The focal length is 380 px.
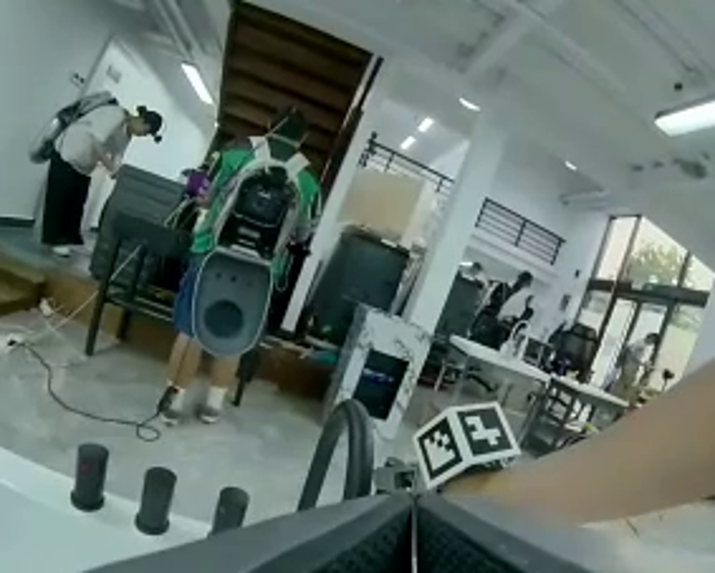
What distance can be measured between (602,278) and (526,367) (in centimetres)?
300.6

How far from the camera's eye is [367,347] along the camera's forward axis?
7.554 ft

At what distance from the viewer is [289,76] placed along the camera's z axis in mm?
3358

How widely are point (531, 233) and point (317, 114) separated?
3275 mm

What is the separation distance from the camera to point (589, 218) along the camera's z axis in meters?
4.82

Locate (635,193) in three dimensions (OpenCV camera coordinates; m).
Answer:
(2.575, -0.928, 2.994)

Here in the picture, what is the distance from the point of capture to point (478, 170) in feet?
9.21

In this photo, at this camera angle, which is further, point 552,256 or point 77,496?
point 552,256

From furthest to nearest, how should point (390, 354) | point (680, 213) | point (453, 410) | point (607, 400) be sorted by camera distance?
point (680, 213)
point (607, 400)
point (390, 354)
point (453, 410)

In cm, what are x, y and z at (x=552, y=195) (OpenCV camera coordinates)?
(273.1, -133.7, 493.8)

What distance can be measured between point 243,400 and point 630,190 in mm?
3711

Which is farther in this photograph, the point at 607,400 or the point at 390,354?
the point at 607,400

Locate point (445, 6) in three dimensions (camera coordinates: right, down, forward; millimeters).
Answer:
(556, -1945, 2272)

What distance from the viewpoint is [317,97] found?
3438mm

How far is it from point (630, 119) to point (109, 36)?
4872mm

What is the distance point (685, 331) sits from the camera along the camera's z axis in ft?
13.22

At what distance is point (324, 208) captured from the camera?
3.08m

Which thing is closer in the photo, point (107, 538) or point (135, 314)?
point (107, 538)

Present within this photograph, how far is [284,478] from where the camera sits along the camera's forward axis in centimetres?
164.3

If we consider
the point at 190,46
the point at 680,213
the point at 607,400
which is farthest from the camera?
the point at 190,46

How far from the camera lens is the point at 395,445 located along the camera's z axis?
94.88 inches

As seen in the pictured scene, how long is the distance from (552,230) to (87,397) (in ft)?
17.70

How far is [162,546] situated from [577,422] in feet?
12.08
